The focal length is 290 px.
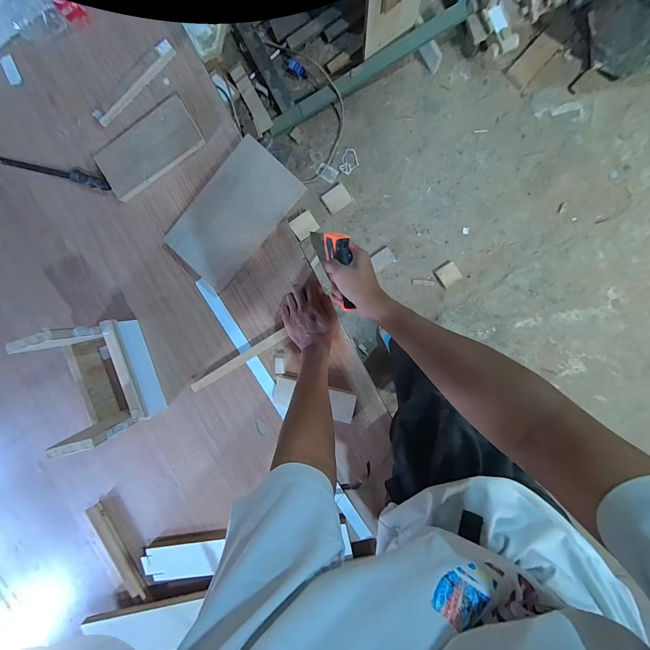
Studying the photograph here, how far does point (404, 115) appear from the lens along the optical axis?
46.65 inches

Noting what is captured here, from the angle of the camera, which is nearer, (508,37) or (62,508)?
(62,508)

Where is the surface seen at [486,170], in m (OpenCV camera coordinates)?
(0.647, -0.620, 1.179)

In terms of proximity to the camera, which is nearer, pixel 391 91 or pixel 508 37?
pixel 508 37

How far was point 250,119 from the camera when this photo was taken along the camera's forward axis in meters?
1.219

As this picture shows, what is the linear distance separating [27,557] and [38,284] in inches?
26.13

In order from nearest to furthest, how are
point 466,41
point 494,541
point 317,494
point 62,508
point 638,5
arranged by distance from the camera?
point 317,494 → point 494,541 → point 62,508 → point 638,5 → point 466,41

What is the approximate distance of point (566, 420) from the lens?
0.258m

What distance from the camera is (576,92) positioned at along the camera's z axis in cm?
109.8

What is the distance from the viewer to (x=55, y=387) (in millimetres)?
671

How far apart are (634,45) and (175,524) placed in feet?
6.276

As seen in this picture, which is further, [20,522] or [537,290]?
[537,290]

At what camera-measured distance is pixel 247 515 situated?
27.0 cm

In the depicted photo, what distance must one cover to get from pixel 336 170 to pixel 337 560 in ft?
4.302

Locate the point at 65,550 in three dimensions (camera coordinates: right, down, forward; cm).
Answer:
(-63.2, 55.0, 71.8)

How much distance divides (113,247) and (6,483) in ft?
2.130

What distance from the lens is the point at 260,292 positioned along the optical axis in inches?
23.39

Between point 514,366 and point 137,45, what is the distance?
0.833 m

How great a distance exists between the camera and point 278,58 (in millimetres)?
1180

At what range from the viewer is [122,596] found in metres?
0.685

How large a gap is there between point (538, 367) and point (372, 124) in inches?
48.83

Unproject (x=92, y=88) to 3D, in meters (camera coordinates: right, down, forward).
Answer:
(-0.453, -0.462, 0.575)

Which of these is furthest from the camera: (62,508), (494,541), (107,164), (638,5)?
(638,5)
